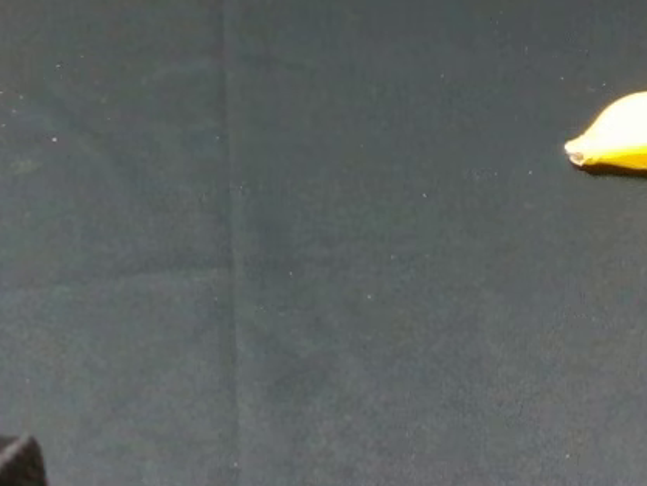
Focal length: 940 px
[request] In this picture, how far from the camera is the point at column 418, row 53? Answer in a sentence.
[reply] The point at column 418, row 53 has a depth from the camera of 45.5 centimeters.
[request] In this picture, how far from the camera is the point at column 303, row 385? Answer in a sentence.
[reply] The point at column 303, row 385 has a depth from the camera of 37.0 centimeters.
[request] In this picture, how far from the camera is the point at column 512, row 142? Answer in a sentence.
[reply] The point at column 512, row 142 has a depth from the camera of 42.7 centimeters.
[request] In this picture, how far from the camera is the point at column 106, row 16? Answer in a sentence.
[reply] The point at column 106, row 16 has a depth from the camera of 47.2 centimeters.
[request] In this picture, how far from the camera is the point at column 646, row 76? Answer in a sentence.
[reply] The point at column 646, row 76 has a depth from the camera of 44.3 centimeters.
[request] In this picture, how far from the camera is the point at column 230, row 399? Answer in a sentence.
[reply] The point at column 230, row 399 has a depth from the camera of 36.8 centimeters.
